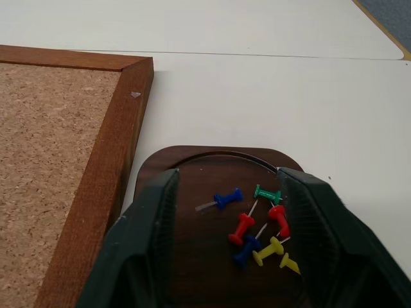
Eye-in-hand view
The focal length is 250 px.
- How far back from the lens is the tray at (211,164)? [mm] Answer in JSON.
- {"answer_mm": 148}
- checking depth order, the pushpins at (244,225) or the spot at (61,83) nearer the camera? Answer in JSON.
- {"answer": "pushpins at (244,225)"}
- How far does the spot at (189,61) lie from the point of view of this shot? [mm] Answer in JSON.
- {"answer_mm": 219}
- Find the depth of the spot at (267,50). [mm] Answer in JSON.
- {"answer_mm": 243}
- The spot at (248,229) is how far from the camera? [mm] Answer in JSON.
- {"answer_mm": 131}
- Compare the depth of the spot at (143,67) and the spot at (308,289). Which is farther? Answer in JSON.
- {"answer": "spot at (143,67)"}
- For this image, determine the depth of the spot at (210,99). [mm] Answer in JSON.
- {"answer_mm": 194}
